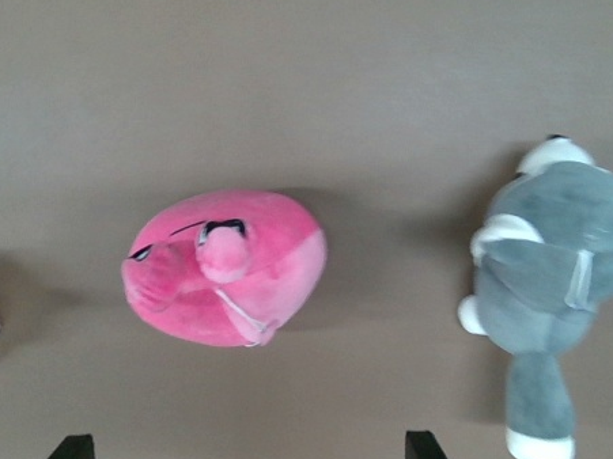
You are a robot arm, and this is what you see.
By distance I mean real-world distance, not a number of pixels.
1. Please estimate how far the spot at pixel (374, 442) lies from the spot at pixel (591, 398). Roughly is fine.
about 23 centimeters
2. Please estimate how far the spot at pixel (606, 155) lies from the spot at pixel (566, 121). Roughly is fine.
about 5 centimeters
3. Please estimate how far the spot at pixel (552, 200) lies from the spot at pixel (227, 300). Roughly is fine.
about 25 centimeters
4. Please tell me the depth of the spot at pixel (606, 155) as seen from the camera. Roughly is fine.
about 50 centimeters
